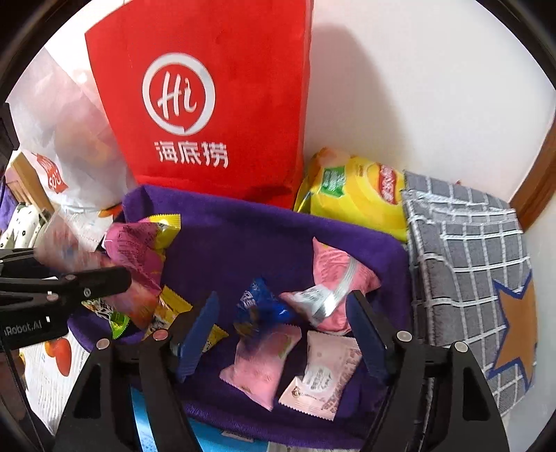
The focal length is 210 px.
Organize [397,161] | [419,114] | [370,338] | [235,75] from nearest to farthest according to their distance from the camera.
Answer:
[370,338], [235,75], [419,114], [397,161]

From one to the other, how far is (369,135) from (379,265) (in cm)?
18.5

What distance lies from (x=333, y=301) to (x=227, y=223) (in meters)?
0.15

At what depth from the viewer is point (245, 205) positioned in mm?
224

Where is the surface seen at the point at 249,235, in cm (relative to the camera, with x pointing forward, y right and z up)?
(23.5, -3.7, 0.1)

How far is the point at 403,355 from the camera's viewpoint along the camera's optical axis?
6.0cm

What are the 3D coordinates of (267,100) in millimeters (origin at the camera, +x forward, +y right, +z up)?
(137, -11, 102)

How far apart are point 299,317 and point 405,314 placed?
0.10 m

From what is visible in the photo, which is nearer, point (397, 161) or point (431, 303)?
point (431, 303)

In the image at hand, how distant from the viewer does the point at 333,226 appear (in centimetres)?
21.4

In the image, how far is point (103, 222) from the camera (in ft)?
0.81

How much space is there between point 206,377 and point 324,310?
119 millimetres

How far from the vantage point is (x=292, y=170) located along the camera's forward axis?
7.57 inches

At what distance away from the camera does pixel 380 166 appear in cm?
25.5

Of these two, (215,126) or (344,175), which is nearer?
(215,126)

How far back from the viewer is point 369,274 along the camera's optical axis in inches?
6.63

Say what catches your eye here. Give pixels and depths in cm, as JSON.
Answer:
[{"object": "yellow tea pack", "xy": [361, 194], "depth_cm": 22.9}, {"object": "red tote bag", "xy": [209, 104], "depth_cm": 14.6}, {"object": "blue packet", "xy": [257, 306], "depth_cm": 15.2}, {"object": "grey checked box", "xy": [462, 271], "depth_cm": 18.6}, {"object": "purple cloth-lined basket", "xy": [243, 236], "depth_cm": 23.5}]

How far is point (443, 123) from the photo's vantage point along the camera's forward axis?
8.22 inches
